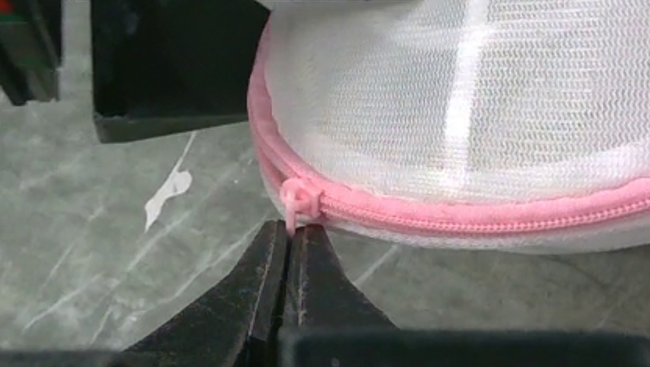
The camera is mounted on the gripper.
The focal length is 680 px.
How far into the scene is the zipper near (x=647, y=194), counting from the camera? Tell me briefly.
Close to 4.6 inches.

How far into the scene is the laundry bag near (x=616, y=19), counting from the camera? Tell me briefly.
Close to 4.9 inches.

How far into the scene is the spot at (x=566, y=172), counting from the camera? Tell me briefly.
Close to 4.8 inches.

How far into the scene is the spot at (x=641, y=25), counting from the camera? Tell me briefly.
Close to 4.8 inches.

